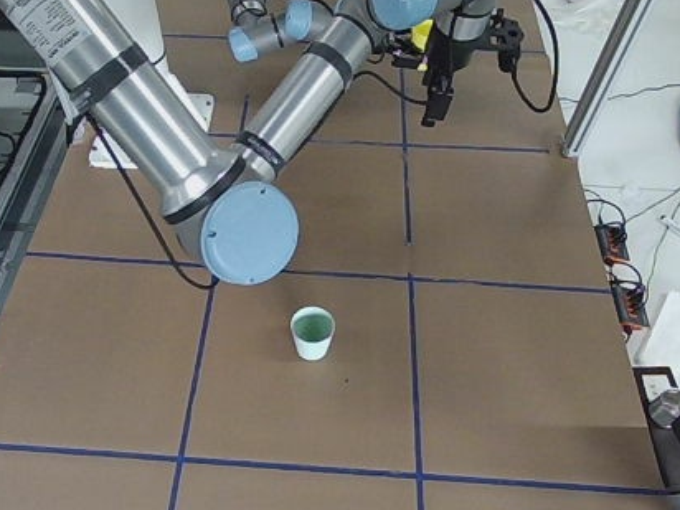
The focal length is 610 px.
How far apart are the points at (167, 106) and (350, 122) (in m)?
0.945
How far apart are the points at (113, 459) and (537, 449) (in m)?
0.717
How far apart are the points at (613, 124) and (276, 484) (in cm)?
136.2
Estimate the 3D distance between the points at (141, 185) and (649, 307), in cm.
115.6
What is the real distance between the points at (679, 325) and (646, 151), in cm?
57.0
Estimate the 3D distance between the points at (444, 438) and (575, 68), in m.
1.316
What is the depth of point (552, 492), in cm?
99.3
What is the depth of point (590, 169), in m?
1.568
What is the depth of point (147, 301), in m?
1.208
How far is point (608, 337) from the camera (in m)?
1.157
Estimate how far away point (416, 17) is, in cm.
75.9
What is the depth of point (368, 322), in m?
1.181
